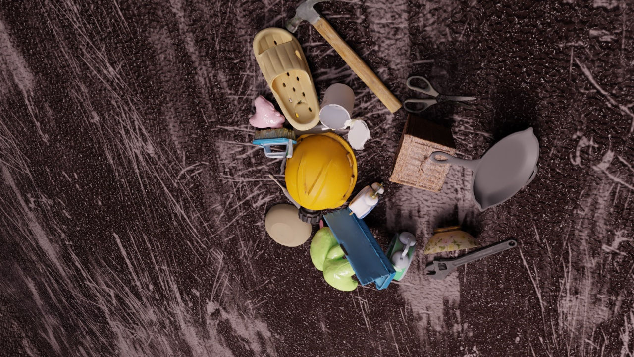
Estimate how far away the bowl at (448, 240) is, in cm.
120.3
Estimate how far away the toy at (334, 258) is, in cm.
133.4
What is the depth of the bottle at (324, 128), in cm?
116.7
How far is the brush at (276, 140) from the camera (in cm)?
122.8
